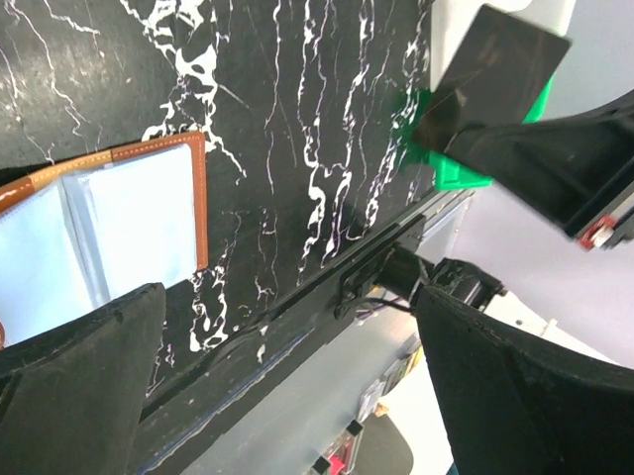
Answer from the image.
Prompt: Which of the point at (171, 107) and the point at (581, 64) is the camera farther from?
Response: the point at (581, 64)

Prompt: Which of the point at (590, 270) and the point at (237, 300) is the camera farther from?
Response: the point at (590, 270)

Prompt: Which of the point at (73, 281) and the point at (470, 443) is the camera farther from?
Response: the point at (73, 281)

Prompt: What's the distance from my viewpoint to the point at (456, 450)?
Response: about 4.6 inches

